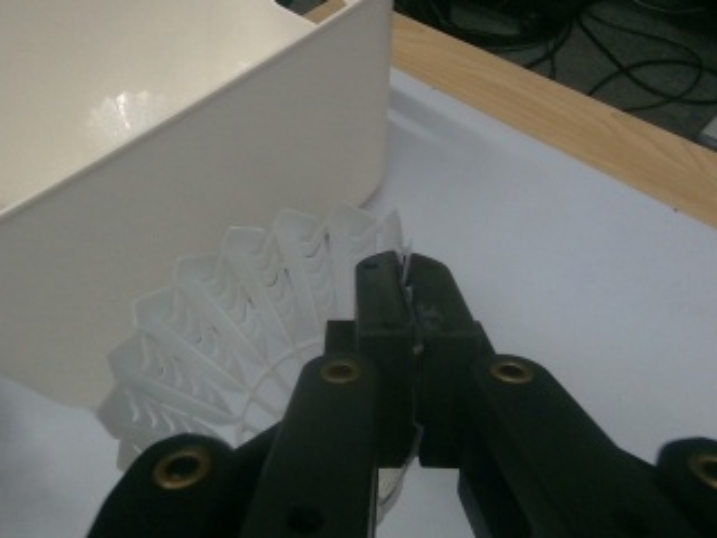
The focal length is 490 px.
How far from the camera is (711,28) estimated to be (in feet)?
4.922

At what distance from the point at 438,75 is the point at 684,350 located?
303mm

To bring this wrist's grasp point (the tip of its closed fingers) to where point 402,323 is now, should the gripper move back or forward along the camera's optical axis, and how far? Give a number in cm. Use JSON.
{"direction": "back", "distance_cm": 3.0}

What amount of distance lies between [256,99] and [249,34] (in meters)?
0.186

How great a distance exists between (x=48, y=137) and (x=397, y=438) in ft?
1.096

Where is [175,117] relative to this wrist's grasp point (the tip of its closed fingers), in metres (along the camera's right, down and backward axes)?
(-0.070, -0.059, -0.055)

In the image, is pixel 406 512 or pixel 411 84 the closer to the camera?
pixel 406 512

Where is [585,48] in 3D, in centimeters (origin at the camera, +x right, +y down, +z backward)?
(69.2, -67.3, -148.8)

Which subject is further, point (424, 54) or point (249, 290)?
point (424, 54)

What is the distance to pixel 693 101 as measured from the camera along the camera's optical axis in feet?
4.353

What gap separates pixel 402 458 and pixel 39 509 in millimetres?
241

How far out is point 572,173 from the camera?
344 mm

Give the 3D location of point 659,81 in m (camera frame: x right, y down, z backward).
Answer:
(0.850, -0.529, -1.382)

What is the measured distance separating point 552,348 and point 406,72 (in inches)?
11.53

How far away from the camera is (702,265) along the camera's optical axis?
298 millimetres

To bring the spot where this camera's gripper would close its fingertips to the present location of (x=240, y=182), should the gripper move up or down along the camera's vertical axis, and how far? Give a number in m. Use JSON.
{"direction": "up", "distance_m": 0.044}

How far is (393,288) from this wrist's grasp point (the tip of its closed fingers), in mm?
18

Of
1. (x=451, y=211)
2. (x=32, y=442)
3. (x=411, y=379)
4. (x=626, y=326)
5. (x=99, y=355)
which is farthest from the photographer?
(x=451, y=211)

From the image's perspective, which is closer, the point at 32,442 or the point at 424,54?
the point at 32,442

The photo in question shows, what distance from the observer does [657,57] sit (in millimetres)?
1440

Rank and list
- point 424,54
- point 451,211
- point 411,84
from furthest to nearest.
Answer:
point 424,54 → point 411,84 → point 451,211

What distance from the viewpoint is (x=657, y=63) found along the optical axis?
1.423m

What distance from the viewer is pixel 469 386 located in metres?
0.072

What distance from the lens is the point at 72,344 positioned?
204mm

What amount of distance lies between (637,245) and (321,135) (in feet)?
0.693

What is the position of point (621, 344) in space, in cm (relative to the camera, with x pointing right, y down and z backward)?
(14.6, 4.2, -27.2)

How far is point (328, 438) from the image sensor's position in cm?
5.9
